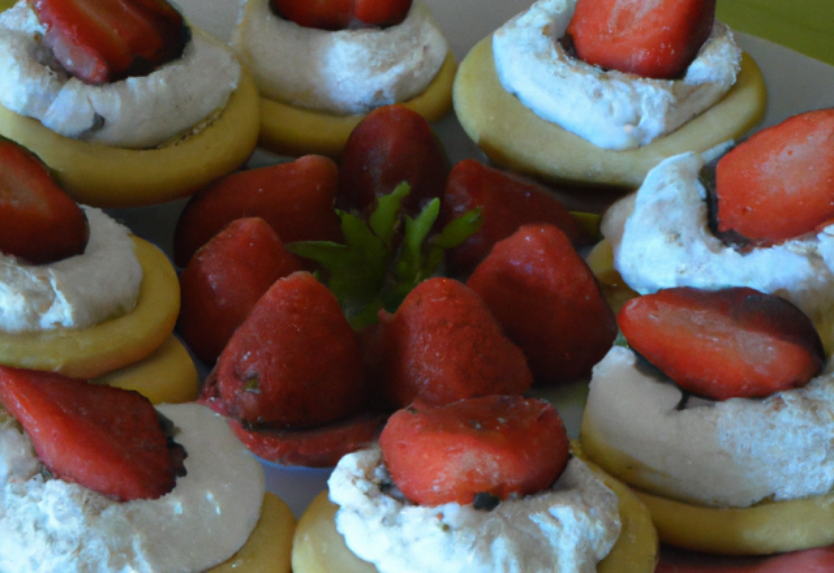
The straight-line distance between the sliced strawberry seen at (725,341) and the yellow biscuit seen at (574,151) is 0.074 m.
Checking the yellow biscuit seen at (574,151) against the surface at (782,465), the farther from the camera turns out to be the yellow biscuit seen at (574,151).
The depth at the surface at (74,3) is 0.267 m.
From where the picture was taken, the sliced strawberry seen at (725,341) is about 0.232 m away.
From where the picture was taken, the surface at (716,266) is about 0.257 m away.
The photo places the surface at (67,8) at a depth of 0.266 m.
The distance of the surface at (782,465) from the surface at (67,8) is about 0.154 m.
